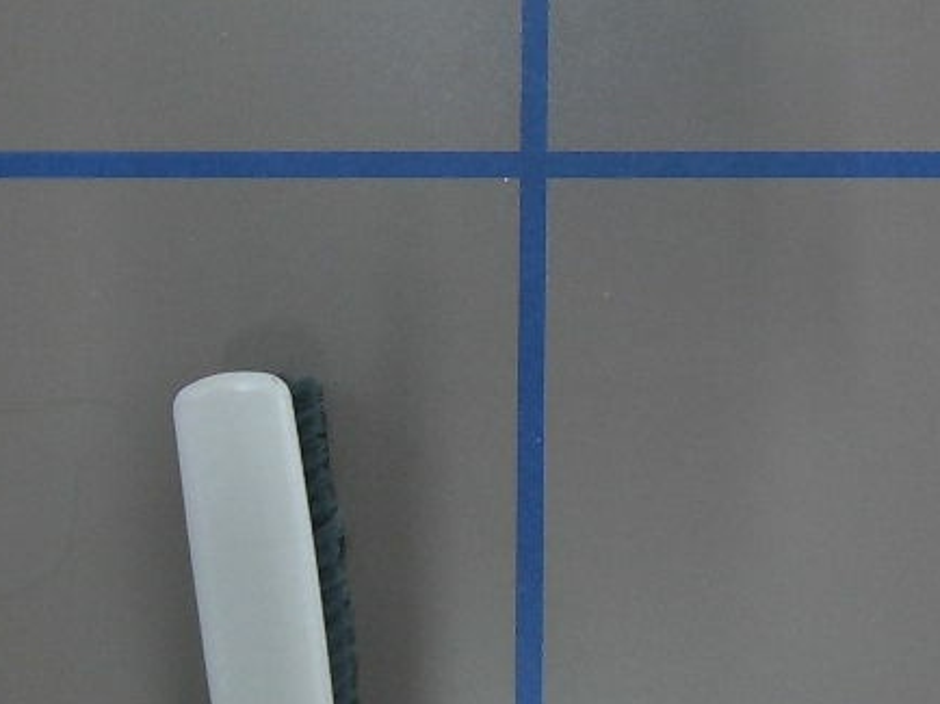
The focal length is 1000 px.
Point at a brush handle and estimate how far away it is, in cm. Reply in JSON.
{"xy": [232, 419], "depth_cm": 32.2}
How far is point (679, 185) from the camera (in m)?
0.374
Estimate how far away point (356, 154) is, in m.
0.374
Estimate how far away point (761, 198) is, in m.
0.373
